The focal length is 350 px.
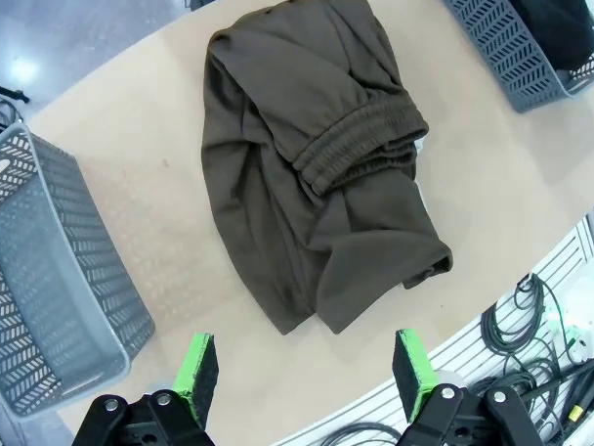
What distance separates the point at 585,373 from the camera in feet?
2.045

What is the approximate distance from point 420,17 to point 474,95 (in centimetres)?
14.9

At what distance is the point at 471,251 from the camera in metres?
0.467

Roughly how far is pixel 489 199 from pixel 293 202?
300mm

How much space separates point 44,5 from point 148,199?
175.8 cm

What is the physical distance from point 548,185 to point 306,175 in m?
0.421

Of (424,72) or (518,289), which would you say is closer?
(424,72)

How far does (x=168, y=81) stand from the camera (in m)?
0.432

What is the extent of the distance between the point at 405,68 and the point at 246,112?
24.5 cm

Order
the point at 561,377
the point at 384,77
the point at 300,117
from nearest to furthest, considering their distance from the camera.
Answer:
the point at 300,117 → the point at 384,77 → the point at 561,377

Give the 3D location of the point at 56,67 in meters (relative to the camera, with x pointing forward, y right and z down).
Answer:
(1.239, -1.101, -0.714)

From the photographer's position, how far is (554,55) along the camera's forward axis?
1.141 feet

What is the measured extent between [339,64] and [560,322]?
713mm

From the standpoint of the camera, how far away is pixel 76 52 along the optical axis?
124.9cm

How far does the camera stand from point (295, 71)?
1.140 ft

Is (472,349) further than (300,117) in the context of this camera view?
Yes

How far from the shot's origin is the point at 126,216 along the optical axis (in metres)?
0.426

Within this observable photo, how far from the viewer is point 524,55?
0.386m

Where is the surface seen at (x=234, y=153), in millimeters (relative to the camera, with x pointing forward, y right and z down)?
(412, -74, -83)

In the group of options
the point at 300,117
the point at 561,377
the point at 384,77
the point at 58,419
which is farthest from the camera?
the point at 58,419

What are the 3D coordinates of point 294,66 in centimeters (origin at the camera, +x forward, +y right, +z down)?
(34.8, -0.3, -16.4)

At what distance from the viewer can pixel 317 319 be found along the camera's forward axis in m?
0.447

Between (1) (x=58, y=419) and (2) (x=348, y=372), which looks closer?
(2) (x=348, y=372)
